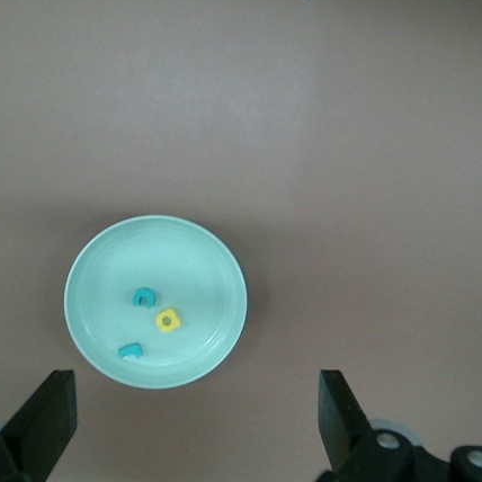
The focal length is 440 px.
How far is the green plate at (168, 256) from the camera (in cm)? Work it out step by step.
Real span ≈ 19.6 cm
Edges: (65, 301), (246, 301)
Apparent span = 246 - 65 = 181 px
Distance from the camera = focal length * real span / apparent span = 440 * 19.6 / 181 = 47.6 cm
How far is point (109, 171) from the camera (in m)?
0.48
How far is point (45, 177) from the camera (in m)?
0.47
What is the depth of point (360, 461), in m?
0.10
